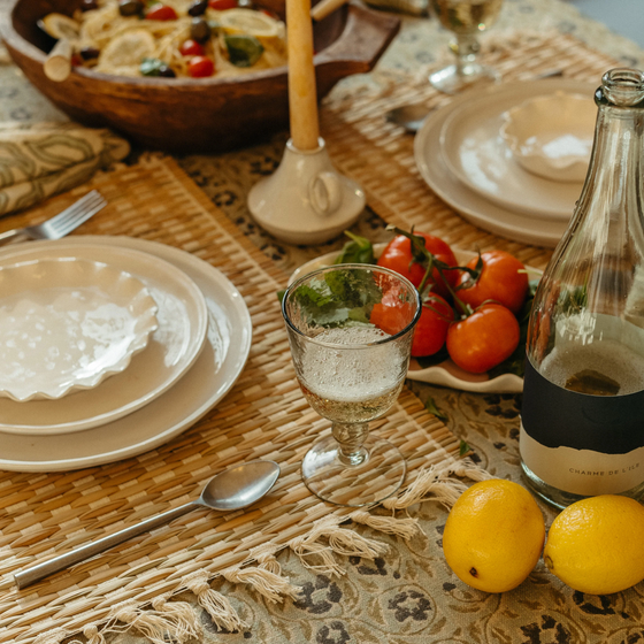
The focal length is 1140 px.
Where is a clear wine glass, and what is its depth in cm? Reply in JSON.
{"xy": [351, 373], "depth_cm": 67.9}
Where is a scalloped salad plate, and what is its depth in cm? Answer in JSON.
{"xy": [447, 366], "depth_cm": 79.4}
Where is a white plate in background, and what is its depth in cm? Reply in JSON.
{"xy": [472, 198], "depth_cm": 96.6}
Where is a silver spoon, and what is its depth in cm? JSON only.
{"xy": [212, 496], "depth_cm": 72.4}
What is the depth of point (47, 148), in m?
1.004
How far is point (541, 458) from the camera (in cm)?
69.8
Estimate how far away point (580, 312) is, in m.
0.708
